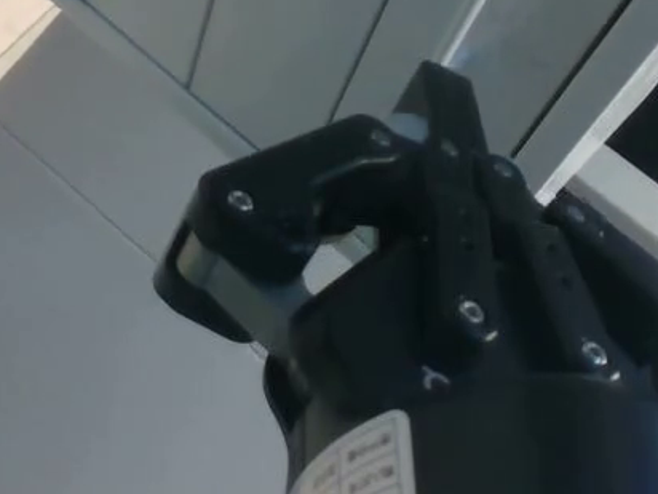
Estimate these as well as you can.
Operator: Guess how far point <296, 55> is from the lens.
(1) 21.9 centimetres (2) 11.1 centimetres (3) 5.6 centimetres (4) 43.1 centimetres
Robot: (4)
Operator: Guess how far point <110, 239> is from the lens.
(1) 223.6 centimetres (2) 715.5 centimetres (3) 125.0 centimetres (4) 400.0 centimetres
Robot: (3)
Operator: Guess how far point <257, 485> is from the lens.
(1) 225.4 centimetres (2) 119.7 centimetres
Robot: (2)
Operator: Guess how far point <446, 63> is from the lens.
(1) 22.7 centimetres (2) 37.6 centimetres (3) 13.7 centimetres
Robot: (2)
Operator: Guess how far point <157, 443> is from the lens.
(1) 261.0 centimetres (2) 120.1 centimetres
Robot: (2)
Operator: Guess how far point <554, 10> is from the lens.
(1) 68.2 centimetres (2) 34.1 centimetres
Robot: (2)
